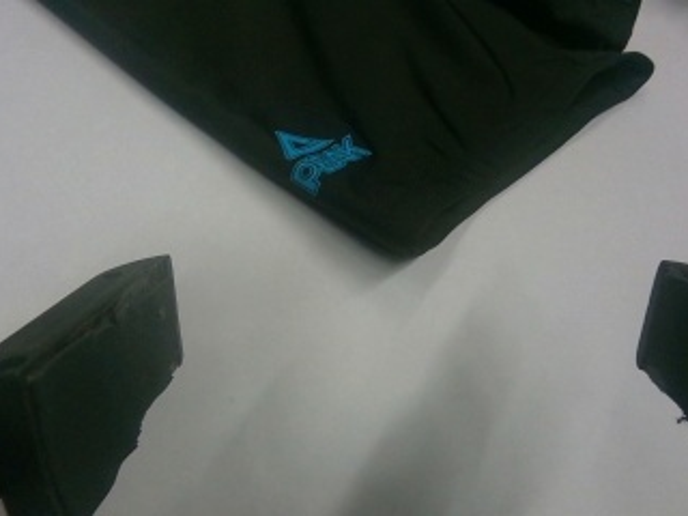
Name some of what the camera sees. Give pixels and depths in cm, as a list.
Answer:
- shorts (383, 119): 18.4 cm

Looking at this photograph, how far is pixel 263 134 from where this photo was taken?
0.556ft

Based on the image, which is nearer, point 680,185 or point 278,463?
point 278,463

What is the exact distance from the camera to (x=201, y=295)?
140 mm

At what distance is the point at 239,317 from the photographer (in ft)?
0.454

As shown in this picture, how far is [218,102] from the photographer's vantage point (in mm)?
175

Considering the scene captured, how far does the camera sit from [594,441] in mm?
135

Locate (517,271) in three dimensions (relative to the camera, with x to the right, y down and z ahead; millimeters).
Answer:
(62, 5, 164)

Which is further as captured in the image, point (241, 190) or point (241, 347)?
point (241, 190)

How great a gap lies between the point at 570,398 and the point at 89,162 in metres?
0.174

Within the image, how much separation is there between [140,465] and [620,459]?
0.132m

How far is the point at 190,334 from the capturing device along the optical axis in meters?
0.133

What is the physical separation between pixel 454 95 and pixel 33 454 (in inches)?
7.59

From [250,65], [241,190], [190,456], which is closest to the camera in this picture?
[190,456]

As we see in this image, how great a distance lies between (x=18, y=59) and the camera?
17.9 centimetres

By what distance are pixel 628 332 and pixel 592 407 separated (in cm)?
3.5

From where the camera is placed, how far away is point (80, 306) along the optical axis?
0.068 meters

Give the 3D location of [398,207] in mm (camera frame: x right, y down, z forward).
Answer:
(19, -17, 159)
